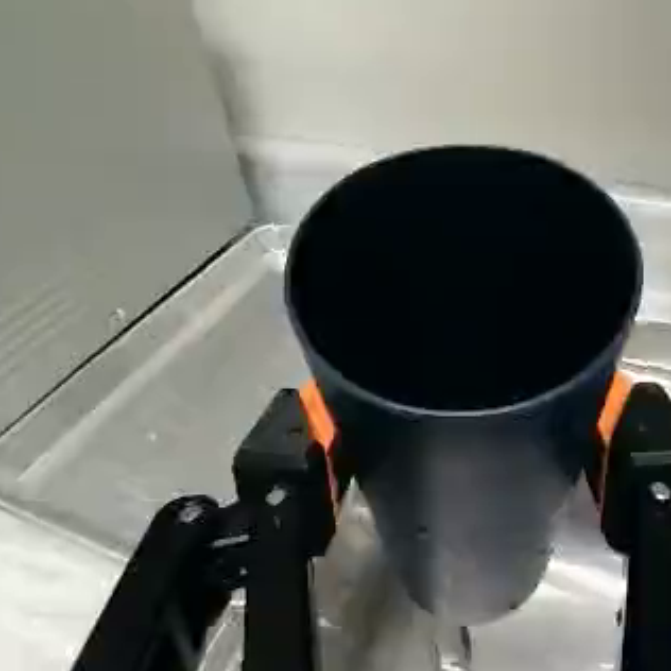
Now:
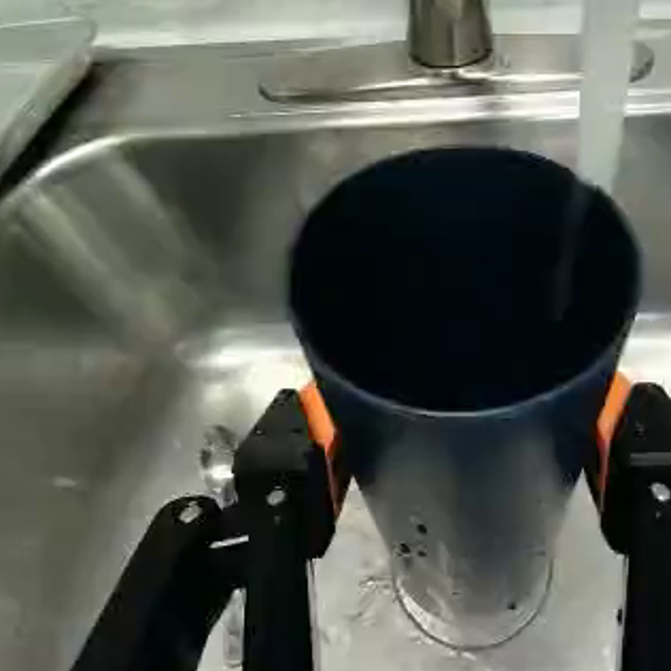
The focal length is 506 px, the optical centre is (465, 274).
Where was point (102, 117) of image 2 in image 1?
hidden
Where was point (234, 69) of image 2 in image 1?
hidden
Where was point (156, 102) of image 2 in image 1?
hidden
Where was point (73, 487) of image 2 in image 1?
[355, 641]
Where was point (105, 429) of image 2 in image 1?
[380, 589]
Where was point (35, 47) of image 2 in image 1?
hidden
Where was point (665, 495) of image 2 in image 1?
on the gripper
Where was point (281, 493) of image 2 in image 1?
on the gripper
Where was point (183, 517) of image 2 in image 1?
on the gripper
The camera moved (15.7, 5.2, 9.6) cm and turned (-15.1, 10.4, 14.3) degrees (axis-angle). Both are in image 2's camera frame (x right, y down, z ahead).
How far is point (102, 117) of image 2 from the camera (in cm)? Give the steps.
Match in image 1: hidden, so can't triangulate
Depth by eye ~ 33.5 cm
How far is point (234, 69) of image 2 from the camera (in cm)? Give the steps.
Match in image 1: hidden, so can't triangulate
Depth by eye ~ 35.9 cm
